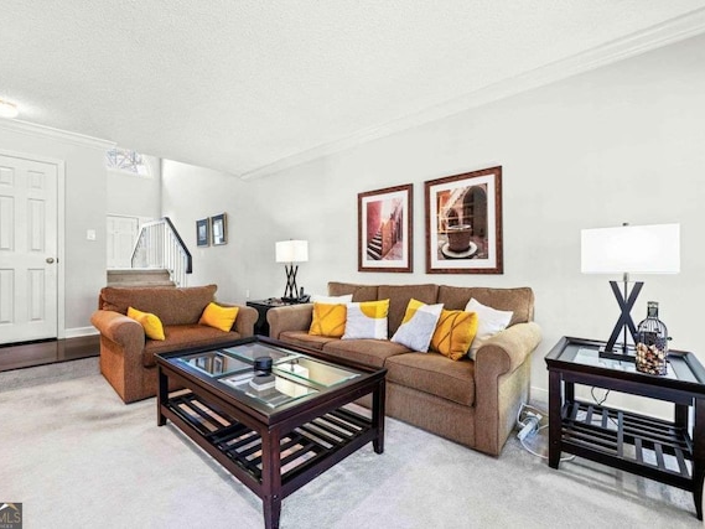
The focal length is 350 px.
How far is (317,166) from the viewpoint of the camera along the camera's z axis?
417 cm

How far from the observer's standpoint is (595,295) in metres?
2.37

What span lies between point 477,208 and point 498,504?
6.79 feet

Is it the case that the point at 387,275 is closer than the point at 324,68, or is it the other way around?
the point at 324,68

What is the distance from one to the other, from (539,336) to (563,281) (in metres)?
0.45

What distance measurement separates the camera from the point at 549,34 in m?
2.15

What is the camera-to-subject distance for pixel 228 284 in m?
5.63

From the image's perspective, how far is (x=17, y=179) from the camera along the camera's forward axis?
3.81 meters

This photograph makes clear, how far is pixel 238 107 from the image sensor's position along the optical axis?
307cm

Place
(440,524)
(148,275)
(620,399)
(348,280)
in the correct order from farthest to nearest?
1. (148,275)
2. (348,280)
3. (620,399)
4. (440,524)

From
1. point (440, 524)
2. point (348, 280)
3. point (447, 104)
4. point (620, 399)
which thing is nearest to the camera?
point (440, 524)

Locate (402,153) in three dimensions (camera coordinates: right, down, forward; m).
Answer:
(0.47, -1.08, 3.38)

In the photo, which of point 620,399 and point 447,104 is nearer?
point 620,399

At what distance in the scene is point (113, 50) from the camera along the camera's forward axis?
2.23 m

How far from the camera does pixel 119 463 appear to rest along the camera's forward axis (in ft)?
5.58

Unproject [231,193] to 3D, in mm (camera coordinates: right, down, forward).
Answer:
(-2010, -1164, 5612)

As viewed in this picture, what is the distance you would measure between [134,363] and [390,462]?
187cm

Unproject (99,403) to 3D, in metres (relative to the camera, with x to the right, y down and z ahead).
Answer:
(-1.79, 0.98, 2.38)

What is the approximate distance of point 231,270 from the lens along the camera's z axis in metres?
5.59

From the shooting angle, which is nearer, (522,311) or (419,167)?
(522,311)

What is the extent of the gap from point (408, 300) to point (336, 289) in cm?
85

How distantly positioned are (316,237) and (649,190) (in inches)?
118

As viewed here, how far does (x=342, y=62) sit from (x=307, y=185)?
6.50 feet
